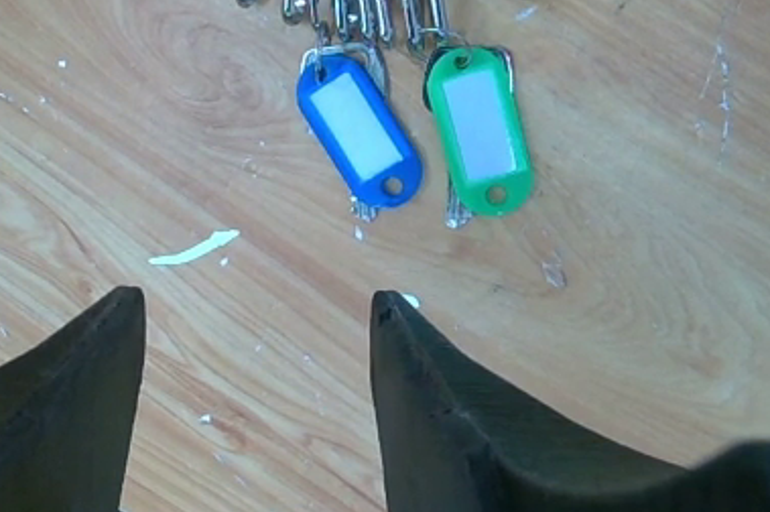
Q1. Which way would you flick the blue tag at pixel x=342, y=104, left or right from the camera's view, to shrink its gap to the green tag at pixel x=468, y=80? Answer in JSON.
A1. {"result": "right"}

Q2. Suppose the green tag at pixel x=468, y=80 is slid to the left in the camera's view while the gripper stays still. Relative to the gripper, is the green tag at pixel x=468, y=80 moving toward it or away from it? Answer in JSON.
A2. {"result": "toward it"}

